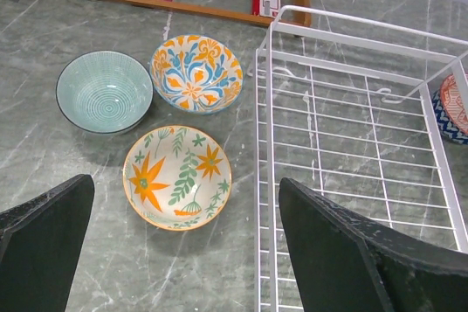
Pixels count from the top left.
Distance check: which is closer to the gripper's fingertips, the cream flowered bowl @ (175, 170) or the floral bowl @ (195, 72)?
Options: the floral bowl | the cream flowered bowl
the cream flowered bowl

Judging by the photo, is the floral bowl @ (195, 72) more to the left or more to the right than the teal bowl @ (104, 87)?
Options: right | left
right

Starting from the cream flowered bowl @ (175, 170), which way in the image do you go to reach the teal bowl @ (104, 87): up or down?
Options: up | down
up

